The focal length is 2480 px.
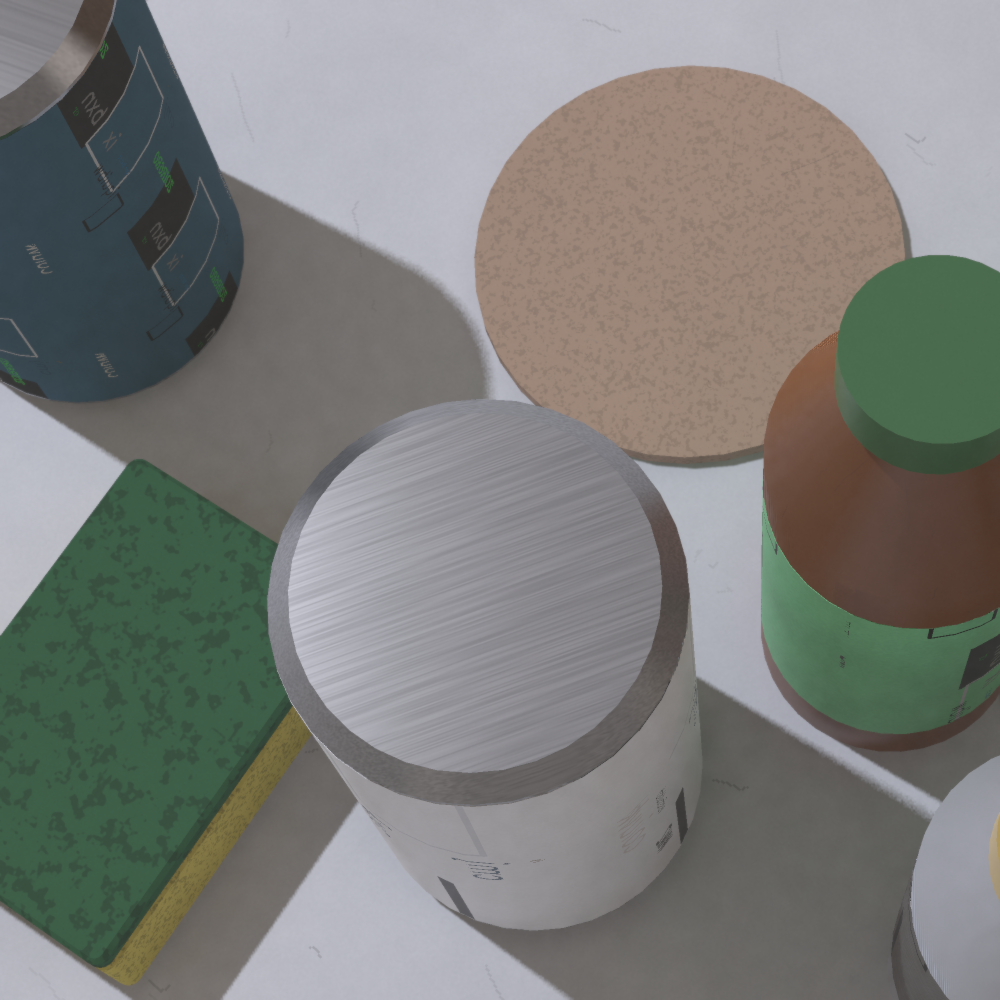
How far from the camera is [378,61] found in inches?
21.79

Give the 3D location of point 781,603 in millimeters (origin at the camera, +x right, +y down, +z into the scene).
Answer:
(50, 18, 442)

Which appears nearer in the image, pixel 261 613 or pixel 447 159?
pixel 261 613

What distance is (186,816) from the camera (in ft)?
1.541

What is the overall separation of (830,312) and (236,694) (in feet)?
0.487

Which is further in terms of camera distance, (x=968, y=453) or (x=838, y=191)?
(x=838, y=191)

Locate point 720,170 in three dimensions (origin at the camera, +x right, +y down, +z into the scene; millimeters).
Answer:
(47, -71, 532)

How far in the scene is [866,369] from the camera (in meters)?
0.363

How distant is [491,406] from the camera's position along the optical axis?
0.394 m

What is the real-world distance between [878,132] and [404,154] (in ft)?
0.339

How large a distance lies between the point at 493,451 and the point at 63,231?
0.112m

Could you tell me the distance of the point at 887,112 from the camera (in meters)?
0.537

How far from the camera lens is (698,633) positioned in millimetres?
503

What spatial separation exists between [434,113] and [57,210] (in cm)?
12.3

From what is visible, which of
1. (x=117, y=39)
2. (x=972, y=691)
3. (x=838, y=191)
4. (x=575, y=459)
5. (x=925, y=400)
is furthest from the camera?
(x=838, y=191)

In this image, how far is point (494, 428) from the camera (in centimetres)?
39.0

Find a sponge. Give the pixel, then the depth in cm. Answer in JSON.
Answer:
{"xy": [138, 720], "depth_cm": 47.7}

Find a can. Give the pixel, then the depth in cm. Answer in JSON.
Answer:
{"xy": [497, 657], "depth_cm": 37.8}

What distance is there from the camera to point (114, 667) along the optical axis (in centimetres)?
48.1
